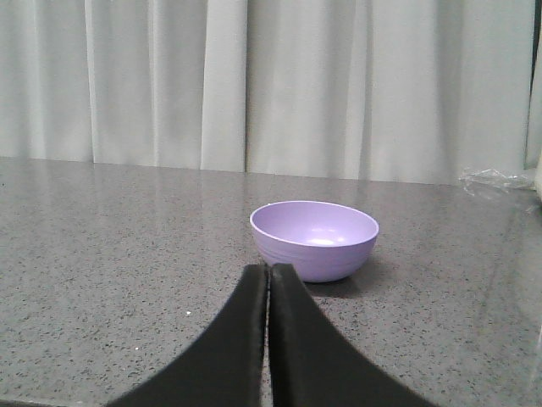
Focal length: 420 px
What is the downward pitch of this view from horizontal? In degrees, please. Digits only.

18

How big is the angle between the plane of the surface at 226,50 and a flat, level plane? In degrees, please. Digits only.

90

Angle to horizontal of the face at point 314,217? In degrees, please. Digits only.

70

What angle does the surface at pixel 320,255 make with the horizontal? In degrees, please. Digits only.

75

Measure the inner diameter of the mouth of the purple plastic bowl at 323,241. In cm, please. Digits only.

13

